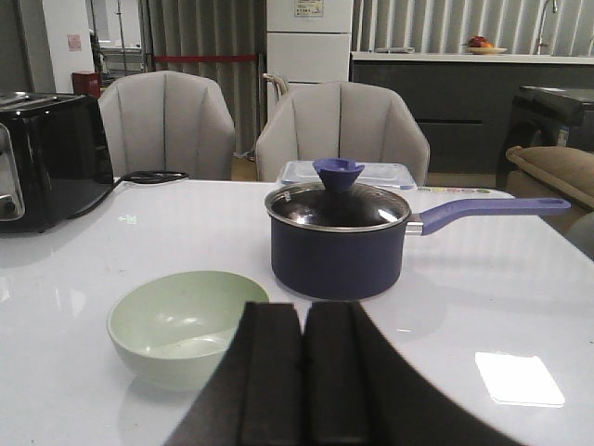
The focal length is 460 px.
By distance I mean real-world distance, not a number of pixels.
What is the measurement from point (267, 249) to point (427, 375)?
295 mm

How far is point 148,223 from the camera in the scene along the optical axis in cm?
71.7

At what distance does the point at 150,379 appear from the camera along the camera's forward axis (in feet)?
1.139

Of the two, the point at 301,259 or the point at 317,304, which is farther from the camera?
the point at 301,259

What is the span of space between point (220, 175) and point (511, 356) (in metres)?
1.195

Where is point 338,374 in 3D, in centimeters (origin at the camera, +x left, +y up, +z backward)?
(-0.9, -3.1, -8.8)

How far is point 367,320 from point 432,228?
0.454 m

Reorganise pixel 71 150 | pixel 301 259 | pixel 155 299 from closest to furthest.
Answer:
pixel 155 299
pixel 301 259
pixel 71 150

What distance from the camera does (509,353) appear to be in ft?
1.411

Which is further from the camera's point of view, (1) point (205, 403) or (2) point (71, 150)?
(2) point (71, 150)

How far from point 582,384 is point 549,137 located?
5.159 ft

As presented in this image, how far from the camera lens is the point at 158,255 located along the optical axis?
61.1 cm

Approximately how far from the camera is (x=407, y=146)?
124.2cm

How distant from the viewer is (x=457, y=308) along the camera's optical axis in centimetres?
50.2

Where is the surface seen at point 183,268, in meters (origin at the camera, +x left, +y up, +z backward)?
(0.141, -0.071, -0.582)

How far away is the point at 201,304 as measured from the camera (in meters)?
0.466

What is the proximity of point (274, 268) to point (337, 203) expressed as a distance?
0.374 ft

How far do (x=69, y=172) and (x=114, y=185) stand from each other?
14.7 centimetres

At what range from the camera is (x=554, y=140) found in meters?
1.692

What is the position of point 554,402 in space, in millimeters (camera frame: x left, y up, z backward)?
(-210, -153, -371)

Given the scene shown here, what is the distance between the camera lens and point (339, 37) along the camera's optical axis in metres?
3.006

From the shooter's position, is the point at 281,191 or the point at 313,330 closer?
the point at 313,330

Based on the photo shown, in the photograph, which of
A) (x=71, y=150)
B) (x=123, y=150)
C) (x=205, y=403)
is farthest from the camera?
(x=123, y=150)
